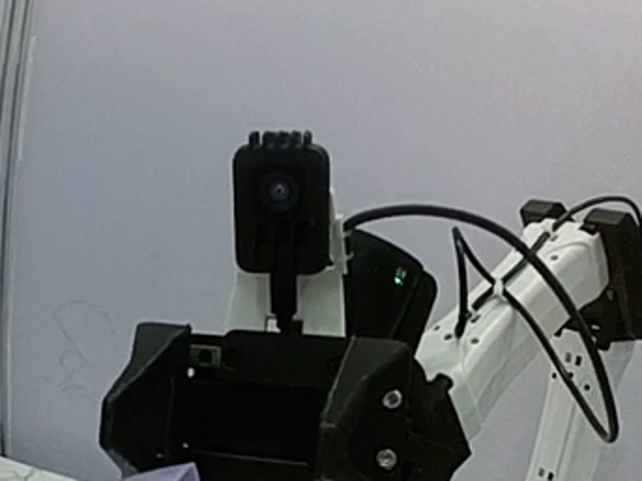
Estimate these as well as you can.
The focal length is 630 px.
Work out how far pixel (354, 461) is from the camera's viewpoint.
about 201 mm
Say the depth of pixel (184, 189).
about 804 mm
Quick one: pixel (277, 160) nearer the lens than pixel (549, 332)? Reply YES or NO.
YES
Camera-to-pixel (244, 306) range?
about 250 mm
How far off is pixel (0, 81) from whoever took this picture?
about 828 mm
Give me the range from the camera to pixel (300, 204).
about 237 mm
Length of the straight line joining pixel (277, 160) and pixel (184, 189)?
about 592 mm
